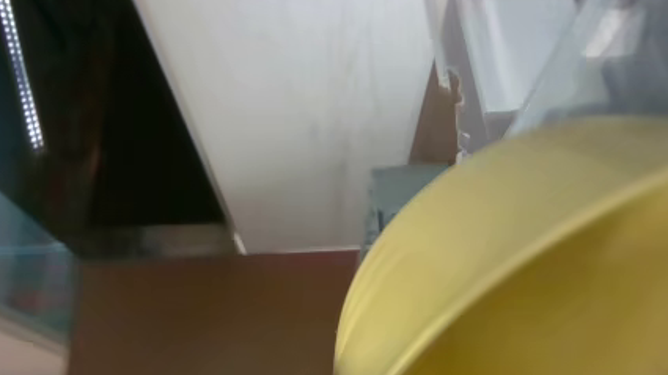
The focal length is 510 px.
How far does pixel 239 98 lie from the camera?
78.1 cm

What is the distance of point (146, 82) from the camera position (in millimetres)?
927

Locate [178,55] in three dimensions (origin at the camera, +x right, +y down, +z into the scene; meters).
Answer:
(-0.211, -0.178, 0.703)

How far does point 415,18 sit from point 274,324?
2.738 feet

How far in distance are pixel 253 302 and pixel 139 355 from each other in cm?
31.3

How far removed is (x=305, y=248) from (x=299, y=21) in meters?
0.73

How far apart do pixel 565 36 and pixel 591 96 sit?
39mm

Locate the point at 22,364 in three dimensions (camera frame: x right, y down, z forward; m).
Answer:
(-0.917, 0.523, 1.454)

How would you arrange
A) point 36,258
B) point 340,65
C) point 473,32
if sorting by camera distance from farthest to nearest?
point 36,258 → point 340,65 → point 473,32

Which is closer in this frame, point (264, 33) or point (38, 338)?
point (264, 33)

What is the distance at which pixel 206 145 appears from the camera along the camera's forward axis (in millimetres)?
886

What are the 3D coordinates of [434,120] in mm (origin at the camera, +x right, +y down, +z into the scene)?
(142, -94, 729)

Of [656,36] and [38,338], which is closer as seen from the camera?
[656,36]

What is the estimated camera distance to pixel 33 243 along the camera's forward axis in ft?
5.28

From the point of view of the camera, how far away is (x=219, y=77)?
2.434 ft

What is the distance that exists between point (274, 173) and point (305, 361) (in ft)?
1.60

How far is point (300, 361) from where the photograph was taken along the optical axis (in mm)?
1184

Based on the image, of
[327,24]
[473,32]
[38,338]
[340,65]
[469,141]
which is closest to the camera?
[469,141]

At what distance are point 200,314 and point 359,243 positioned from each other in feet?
1.44

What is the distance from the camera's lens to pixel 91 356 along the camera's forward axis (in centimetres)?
125.1

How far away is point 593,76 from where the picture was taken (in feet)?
0.84

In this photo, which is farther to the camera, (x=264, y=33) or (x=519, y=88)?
(x=264, y=33)

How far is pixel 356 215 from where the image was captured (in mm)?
1139
